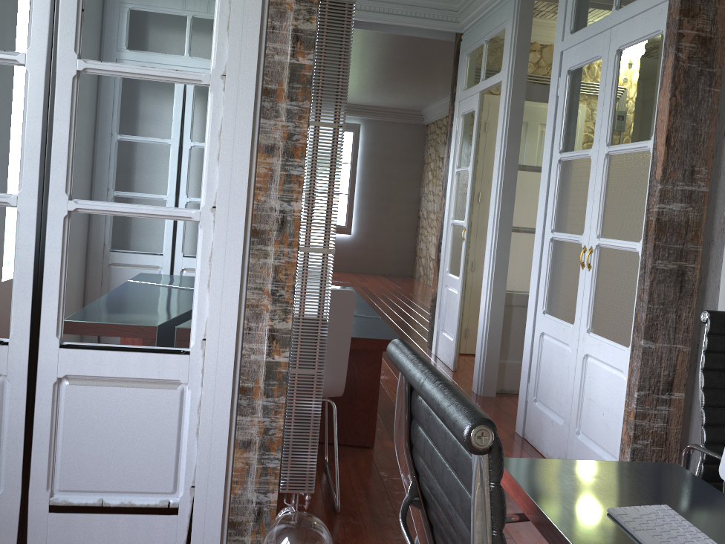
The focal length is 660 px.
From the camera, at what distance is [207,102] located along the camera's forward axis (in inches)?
81.0

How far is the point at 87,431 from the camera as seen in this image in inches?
83.4

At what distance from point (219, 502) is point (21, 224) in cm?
108

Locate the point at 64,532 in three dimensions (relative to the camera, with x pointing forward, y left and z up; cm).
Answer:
(213, 95, -83)

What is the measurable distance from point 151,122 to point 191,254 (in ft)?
1.42

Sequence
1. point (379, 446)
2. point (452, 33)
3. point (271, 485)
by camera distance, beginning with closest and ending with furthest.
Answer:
point (271, 485), point (379, 446), point (452, 33)

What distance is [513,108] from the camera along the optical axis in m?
4.40

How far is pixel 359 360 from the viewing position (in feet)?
11.1

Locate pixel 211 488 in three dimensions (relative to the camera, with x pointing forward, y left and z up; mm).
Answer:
(2175, 492, -703)

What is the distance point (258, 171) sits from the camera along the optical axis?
81.4 inches

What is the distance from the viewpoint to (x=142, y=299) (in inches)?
82.6

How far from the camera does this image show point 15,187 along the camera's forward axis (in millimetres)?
2003

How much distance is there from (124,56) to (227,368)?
103 centimetres

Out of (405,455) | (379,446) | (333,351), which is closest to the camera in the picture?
(405,455)

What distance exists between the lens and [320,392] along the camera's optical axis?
2.16 meters

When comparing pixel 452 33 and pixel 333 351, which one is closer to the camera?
pixel 333 351

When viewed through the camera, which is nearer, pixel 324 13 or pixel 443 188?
pixel 324 13

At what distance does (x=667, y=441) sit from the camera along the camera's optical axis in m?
2.28

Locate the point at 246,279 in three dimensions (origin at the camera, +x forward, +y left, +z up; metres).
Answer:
(2.14, 0.38, -0.02)

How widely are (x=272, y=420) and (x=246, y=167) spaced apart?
82 cm

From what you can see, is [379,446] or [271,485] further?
[379,446]

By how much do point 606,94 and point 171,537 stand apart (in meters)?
2.63

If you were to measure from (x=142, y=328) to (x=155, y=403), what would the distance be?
0.25 metres
